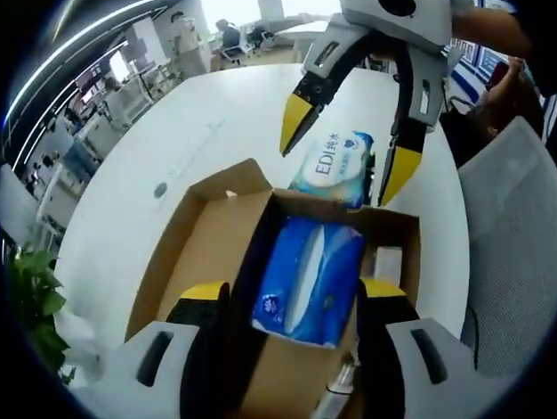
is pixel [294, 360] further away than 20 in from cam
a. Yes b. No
b. No
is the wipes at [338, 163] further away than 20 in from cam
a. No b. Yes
a. No
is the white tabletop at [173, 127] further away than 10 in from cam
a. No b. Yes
b. Yes
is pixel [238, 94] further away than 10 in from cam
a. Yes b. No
a. Yes
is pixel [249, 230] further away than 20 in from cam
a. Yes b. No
b. No
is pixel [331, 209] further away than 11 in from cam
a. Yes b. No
b. No
